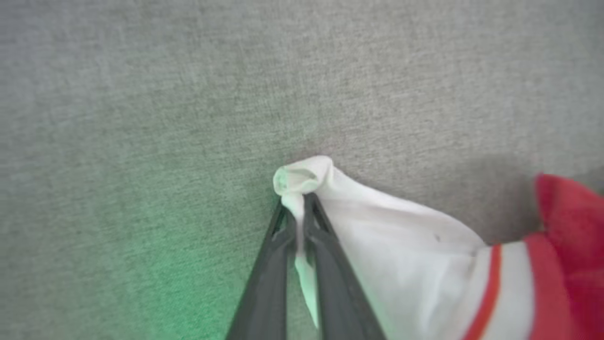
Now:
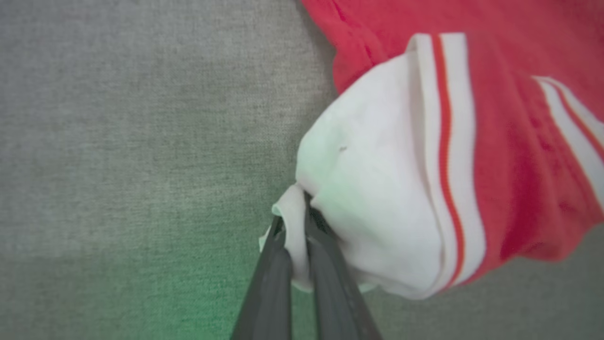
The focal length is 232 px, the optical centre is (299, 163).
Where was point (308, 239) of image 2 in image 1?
on the gripper
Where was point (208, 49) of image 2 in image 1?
out of view
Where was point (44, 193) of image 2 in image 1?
out of view
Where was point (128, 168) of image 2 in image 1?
out of view
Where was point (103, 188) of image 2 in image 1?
out of view
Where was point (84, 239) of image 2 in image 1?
out of view
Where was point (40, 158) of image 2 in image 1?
out of view
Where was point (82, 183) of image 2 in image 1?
out of view
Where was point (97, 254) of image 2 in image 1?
out of view
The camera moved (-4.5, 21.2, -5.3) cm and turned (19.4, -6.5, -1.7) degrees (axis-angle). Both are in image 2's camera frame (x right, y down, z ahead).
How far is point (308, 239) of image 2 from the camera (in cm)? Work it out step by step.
In image 1: it moves with the camera, so can't triangulate
Estimated depth ≈ 7.1 cm
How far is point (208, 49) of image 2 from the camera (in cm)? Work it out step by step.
In image 1: out of view, so can't triangulate
Estimated depth ≈ 10.1 cm
